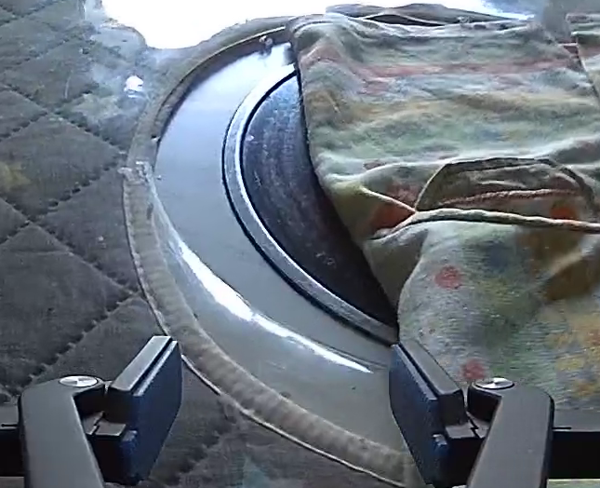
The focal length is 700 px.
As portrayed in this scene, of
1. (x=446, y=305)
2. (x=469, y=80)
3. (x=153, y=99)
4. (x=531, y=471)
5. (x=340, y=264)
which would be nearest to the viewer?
(x=531, y=471)

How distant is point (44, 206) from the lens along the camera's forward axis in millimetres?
247

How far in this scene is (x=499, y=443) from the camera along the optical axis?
0.088 m

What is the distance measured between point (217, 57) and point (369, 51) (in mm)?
81

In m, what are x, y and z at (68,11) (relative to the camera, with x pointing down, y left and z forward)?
(-0.137, 0.139, 0.380)

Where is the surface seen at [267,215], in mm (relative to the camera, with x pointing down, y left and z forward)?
(-11, 12, 259)

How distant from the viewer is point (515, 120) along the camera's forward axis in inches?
12.49

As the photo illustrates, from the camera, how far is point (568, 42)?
386 millimetres

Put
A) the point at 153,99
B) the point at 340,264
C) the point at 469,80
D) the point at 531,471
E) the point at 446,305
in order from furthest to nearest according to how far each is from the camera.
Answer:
the point at 469,80 > the point at 153,99 > the point at 340,264 > the point at 446,305 > the point at 531,471

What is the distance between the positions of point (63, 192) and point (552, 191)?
19.3cm

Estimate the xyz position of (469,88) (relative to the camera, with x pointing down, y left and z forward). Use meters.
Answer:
(-0.077, -0.085, 0.333)

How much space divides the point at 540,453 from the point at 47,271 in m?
0.181

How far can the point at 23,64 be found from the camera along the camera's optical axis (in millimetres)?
328

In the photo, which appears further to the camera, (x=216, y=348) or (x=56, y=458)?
(x=216, y=348)

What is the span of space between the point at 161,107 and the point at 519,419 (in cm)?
24.5

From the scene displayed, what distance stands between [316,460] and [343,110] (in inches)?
6.85

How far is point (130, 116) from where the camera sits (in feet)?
0.970

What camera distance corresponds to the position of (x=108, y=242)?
0.773 feet

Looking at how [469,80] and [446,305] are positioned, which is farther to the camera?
[469,80]

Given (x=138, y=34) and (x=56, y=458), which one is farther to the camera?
(x=138, y=34)

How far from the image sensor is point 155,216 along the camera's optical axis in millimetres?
249

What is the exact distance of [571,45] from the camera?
382 millimetres

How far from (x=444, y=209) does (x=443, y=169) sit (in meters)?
0.018
